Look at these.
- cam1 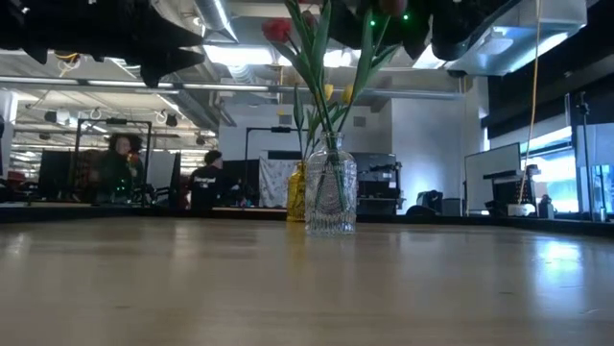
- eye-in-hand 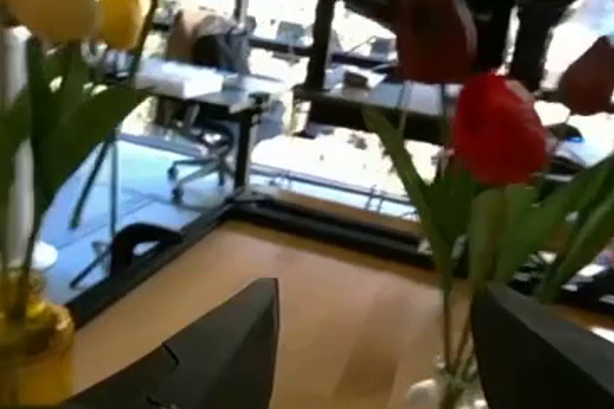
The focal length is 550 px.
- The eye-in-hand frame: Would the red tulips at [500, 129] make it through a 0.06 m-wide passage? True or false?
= true
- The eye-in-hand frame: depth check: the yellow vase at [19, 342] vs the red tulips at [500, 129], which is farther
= yellow vase
